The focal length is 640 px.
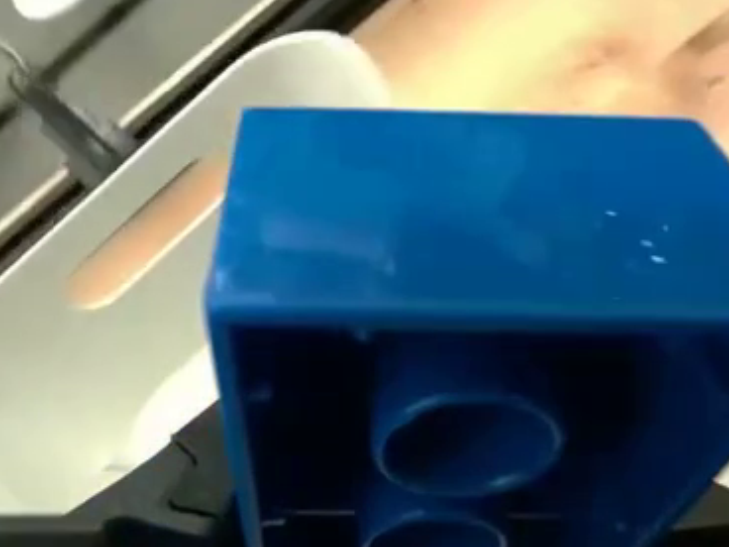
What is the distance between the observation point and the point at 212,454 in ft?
0.225

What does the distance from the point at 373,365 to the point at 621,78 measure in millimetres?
202

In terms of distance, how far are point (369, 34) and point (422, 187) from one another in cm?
22.5

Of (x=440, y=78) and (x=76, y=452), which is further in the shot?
(x=440, y=78)

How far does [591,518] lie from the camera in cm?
6.4

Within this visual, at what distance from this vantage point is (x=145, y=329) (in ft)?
0.633

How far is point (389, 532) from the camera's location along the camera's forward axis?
63mm

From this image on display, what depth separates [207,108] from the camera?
15.8 centimetres

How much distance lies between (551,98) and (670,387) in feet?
0.624

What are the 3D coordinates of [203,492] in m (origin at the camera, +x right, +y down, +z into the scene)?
(-0.016, 0.021, 0.061)

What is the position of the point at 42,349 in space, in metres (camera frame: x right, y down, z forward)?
(-0.090, 0.021, 0.171)

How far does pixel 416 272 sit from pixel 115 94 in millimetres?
1625

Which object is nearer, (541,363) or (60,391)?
(541,363)

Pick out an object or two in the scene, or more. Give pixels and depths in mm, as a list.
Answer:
- long blue block (506,294): 41 mm

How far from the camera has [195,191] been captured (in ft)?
0.811

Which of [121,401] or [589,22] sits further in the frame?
[589,22]

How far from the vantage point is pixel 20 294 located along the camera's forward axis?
0.160m

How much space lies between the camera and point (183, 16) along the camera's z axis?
151.5 cm
